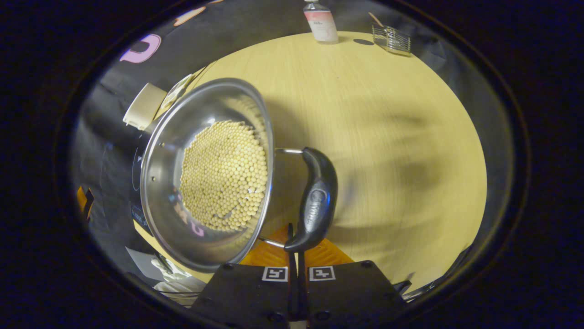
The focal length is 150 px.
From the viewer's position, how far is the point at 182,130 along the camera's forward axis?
0.685 ft

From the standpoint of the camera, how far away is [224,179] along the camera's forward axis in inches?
7.57

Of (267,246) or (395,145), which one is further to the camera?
(395,145)

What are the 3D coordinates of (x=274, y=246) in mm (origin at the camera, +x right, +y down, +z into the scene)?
(-14, 70, 101)

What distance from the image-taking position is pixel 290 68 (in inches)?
8.77

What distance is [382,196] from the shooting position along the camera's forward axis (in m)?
0.136

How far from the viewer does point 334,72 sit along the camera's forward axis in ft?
0.635

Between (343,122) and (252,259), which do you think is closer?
(252,259)

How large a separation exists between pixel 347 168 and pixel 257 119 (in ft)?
0.435

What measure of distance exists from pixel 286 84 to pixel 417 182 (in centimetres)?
25.5

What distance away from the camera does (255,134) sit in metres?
0.195

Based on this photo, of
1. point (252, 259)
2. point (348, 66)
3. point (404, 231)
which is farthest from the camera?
point (348, 66)

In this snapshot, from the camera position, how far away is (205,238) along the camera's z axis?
0.566 ft

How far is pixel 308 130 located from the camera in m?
0.179

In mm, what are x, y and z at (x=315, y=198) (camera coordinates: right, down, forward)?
(14, 22, 90)

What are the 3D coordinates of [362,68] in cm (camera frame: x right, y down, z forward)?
(12.6, -20.5, 18.3)

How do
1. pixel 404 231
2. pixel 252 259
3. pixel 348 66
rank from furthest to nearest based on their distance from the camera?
pixel 348 66, pixel 404 231, pixel 252 259

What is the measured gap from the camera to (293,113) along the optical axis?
192 millimetres

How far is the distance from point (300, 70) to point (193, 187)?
30.4cm

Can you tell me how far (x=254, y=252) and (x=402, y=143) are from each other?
7.97 inches

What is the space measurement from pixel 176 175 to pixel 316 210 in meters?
0.277

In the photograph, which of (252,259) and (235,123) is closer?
(252,259)

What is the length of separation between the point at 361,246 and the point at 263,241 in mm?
107
